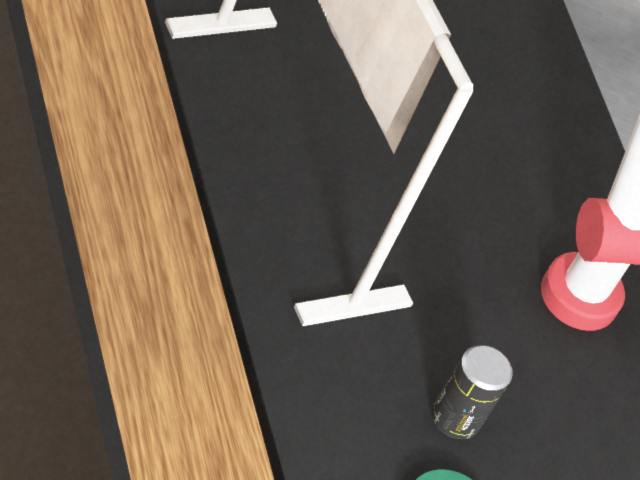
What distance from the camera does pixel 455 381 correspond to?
2.698m

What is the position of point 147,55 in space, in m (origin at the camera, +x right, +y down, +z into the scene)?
(-0.336, -0.359, 4.267)

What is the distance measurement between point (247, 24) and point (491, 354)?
661 millimetres

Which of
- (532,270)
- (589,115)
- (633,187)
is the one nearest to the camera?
(633,187)

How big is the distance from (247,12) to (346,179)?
0.987 ft

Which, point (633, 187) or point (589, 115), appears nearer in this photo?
point (633, 187)

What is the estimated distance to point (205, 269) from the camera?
399.0cm

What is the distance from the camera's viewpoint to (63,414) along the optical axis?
252.6 cm

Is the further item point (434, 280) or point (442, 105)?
point (442, 105)

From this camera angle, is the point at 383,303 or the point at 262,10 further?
the point at 262,10

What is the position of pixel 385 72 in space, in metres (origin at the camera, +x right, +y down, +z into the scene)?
(0.079, -0.202, 2.644)

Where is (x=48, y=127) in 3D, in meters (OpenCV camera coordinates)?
(-0.324, -0.134, 2.617)

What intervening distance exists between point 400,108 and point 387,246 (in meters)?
0.176

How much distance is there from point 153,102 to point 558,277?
1.456m

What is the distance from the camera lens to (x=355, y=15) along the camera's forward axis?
8.829ft

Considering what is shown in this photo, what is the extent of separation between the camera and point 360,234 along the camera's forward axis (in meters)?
2.919

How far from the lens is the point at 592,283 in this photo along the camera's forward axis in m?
2.886

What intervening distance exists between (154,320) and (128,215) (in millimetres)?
233

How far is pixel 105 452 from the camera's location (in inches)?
93.32

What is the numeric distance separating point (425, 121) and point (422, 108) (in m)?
0.024

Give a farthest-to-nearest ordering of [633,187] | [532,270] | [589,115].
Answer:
[589,115] > [532,270] > [633,187]

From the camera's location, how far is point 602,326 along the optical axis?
2931 mm

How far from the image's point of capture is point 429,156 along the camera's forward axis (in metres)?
2.591
